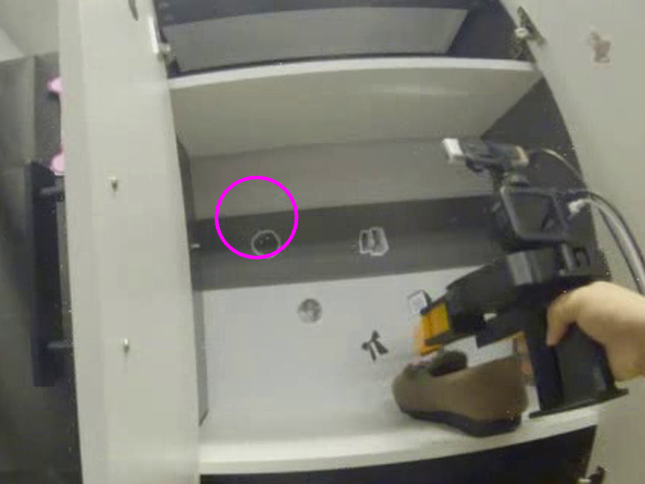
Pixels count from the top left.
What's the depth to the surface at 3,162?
97.4 centimeters
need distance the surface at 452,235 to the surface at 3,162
100.5 centimeters
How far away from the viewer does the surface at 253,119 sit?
66.6 centimeters
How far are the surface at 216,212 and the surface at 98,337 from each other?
56.3 centimeters
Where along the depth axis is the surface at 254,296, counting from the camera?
72.9 centimeters
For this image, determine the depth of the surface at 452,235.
78.4 centimeters
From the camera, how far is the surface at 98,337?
19.7 centimeters
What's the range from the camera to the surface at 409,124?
75.5 centimeters
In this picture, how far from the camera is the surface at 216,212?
74.7 centimeters
